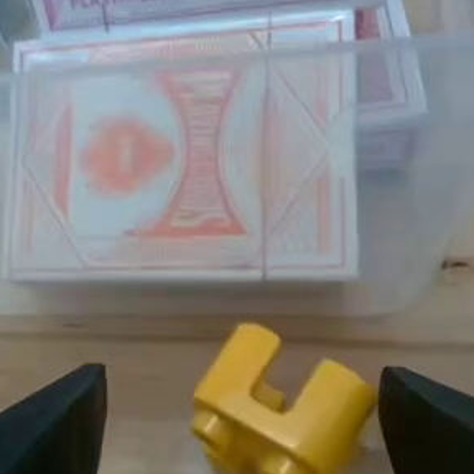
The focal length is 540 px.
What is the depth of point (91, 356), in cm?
14.8
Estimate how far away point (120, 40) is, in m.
0.140
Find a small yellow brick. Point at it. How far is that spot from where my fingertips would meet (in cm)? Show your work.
Where the fingertips would meet: pixel (246, 386), depth ≈ 10.9 cm
Small yellow brick: pixel (280, 415), depth ≈ 9.8 cm
Forward = object depth − fingertip depth = 9.8 − 10.9 = -1.1 cm
Right of the fingertips ≈ 0.5 cm
Down from the fingertips ≈ 0.3 cm
Total distance = √(forward² + right² + down²) = √((-1.1)² + 0.5² + 0.3²) = 1.2 cm
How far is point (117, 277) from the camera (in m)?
0.135
